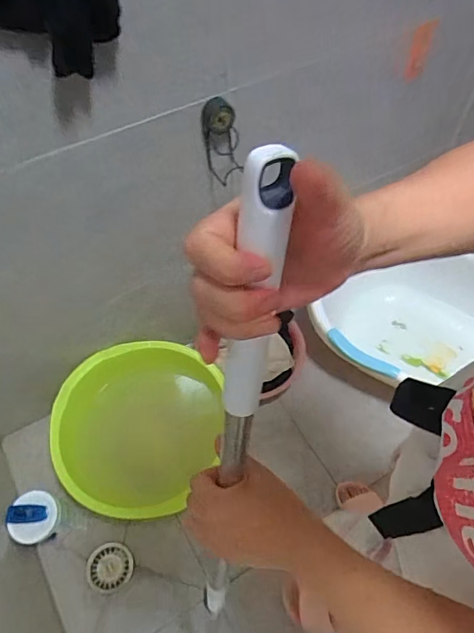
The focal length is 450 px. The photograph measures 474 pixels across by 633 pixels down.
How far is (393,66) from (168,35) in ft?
1.850

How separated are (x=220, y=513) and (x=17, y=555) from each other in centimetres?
93.9

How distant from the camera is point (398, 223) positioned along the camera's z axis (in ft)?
0.934

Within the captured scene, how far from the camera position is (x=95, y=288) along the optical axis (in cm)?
102.9

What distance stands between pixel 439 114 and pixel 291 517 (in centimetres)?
121.8

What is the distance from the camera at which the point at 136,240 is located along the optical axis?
0.955 m

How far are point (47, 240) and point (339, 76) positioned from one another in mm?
686

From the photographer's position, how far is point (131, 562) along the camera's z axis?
1.113 meters

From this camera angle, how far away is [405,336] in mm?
1391

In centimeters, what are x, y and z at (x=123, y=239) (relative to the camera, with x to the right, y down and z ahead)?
(-22.8, -15.3, 94.0)

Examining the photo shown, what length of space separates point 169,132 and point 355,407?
0.868 meters

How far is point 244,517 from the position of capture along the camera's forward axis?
35.7 centimetres

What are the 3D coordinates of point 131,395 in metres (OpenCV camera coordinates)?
(-0.277, 0.213, 1.208)

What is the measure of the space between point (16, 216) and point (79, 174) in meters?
0.126

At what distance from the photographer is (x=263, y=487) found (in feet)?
1.214

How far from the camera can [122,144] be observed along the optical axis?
79.8 cm

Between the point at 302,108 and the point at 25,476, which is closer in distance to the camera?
the point at 302,108

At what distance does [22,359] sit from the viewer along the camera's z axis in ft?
3.627

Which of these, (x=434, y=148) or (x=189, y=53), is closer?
(x=189, y=53)

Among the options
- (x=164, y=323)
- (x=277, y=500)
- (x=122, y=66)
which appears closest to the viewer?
(x=277, y=500)

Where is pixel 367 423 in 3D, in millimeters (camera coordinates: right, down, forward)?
(372, 306, 1248)

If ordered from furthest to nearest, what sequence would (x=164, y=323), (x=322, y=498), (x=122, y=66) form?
(x=164, y=323) > (x=322, y=498) > (x=122, y=66)

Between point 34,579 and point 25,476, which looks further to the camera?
point 25,476
